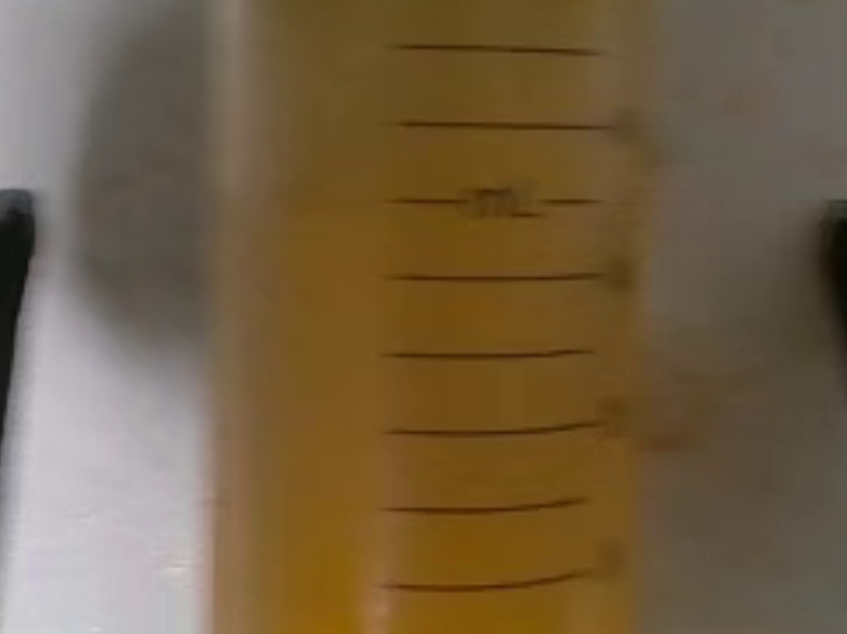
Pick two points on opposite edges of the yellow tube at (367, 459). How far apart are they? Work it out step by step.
True size ≈ 2.7 cm
Edge pixels: (219, 457), (629, 465)
Size in the image = sqrt((629 - 219)^2 + (465 - 457)^2) = 410 px
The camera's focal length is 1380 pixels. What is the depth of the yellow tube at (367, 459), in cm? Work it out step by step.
Distance from the camera = focal length * true size / size in the image = 1380 * 2.7 / 410 = 9.1 cm
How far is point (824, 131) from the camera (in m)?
0.10
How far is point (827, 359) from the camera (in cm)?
10.2
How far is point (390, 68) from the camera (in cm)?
8.6
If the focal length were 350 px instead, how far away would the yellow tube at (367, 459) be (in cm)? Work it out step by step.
Distance from the camera = focal length * true size / size in the image = 350 * 2.7 / 410 = 2.3 cm
